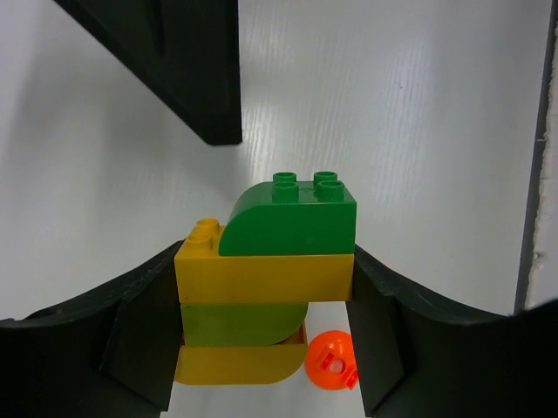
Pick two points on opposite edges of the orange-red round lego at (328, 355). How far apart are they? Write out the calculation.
True size ≈ 4.5 cm
Opposite edges: (325, 332), (334, 389)
Apparent size = sqrt((334 - 325)^2 + (389 - 332)^2) = 58 px
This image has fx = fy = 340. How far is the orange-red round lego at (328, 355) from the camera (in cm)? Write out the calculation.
Distance from the camera = focal length * true size / apparent size = 340 * 4.5 / 58 = 26.4 cm
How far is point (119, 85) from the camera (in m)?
0.261
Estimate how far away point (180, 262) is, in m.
0.121
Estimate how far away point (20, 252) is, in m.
0.249
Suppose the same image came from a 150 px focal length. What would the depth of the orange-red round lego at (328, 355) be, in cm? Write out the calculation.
Distance from the camera = focal length * true size / apparent size = 150 * 4.5 / 58 = 11.6 cm
